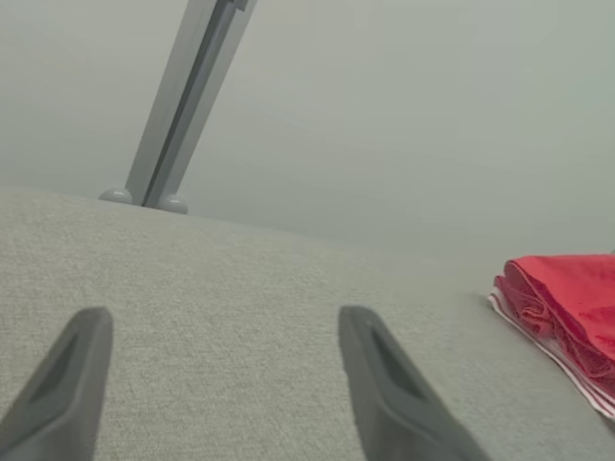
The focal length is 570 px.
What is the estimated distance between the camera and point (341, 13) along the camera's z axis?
26.39 inches

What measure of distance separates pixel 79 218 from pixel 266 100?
40.9cm

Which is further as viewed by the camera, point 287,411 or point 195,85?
point 195,85

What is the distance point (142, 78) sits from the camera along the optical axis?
0.596m

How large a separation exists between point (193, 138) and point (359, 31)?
229 mm

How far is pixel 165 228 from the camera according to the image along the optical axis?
0.354 metres

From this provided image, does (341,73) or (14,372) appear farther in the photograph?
(341,73)

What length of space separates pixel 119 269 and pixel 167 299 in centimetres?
3.0

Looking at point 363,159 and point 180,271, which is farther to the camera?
point 363,159

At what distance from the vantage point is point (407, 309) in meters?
0.391

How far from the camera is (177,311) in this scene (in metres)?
0.263

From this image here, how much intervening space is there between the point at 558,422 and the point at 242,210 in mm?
501

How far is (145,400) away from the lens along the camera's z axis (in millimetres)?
203

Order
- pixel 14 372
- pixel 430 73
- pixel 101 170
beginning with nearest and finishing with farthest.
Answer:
pixel 14 372 < pixel 101 170 < pixel 430 73

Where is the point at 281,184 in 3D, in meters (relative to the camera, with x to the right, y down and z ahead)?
(-0.034, -0.060, 0.769)

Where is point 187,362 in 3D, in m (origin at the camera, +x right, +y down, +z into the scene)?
(-0.050, 0.056, 0.232)

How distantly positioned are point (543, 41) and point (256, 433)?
2.564ft

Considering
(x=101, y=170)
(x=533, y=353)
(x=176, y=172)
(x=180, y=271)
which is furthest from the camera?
(x=176, y=172)

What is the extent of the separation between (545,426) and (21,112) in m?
0.527

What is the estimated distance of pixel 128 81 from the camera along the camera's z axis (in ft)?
1.941

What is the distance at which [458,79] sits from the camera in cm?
80.6

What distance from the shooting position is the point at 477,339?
395 mm

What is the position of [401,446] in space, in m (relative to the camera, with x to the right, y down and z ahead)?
(0.013, 0.030, 0.077)
